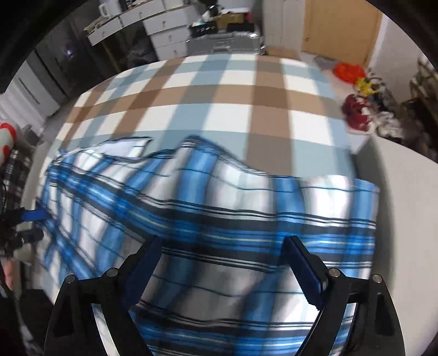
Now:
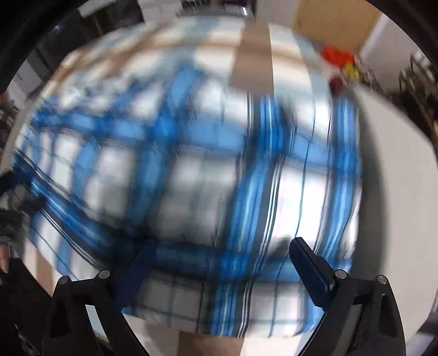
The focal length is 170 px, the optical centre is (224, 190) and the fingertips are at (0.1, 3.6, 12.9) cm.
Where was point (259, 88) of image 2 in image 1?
[276, 151]
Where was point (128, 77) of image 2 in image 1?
[139, 136]
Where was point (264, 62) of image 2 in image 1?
[281, 111]
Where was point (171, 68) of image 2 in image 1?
[183, 137]
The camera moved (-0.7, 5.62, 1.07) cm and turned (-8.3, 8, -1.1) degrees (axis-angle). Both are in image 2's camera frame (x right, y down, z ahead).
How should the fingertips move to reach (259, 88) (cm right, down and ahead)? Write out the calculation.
Same point in image 1: (276, 151)
Lens distortion: too large to triangulate
Depth by eye ≈ 18.4 cm
Right of the camera ≈ 4.5 cm
Down from the camera ≈ -13.0 cm
From the fingertips = (right, down, depth) - fingertips = (4.5, -13.0, 18.4) - (0.1, 3.6, 12.9) = (4.4, -16.6, 5.5) cm
Between the fingers? no
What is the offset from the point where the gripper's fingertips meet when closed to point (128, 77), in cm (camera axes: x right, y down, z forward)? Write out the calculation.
Same point in image 1: (139, 136)
Lens distortion: too large to triangulate
Depth by eye ≈ 18.8 cm
Right of the camera ≈ -15.0 cm
Down from the camera ≈ -17.7 cm
From the fingertips = (right, down, depth) - fingertips = (-15.0, -17.7, 18.8) - (0.1, 3.6, 12.9) = (-15.1, -21.3, 5.9) cm
Between the fingers? no
